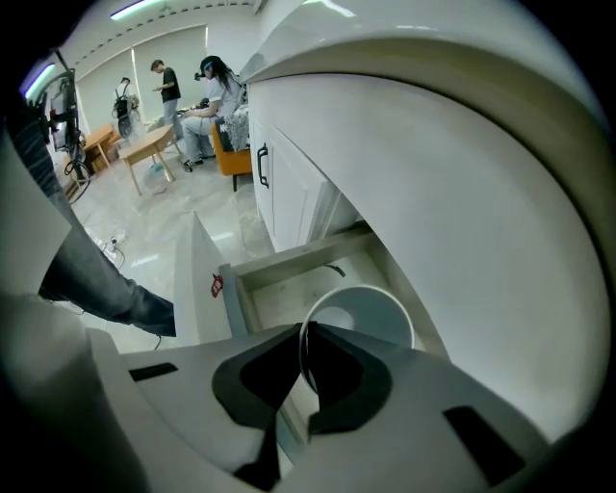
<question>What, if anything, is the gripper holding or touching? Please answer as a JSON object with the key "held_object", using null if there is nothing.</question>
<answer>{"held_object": "white round container"}</answer>
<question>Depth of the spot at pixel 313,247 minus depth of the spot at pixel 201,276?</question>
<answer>9.0 cm</answer>
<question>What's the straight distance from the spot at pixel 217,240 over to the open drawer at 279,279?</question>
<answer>80.8 cm</answer>
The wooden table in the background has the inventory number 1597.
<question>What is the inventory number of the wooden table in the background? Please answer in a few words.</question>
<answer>Inventory number 1597</answer>
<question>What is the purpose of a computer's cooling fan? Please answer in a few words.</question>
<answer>To prevent overheating</answer>
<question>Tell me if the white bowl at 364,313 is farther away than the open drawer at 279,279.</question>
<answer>nope</answer>
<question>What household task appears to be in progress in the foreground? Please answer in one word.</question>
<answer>Tidying</answer>
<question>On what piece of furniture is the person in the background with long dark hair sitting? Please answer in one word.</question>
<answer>Chair</answer>
